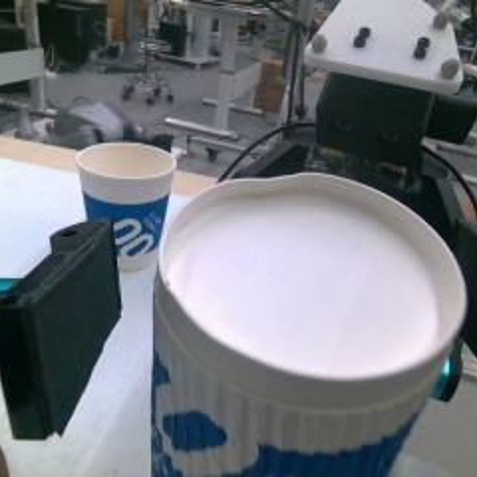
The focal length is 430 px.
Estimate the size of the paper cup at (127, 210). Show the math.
True size: about 11.0 cm
Opposite edges: (127, 144), (127, 269)
Size in the image = 269 - 144 = 125 px
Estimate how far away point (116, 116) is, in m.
2.001
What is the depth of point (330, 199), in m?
0.109
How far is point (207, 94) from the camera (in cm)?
374.3
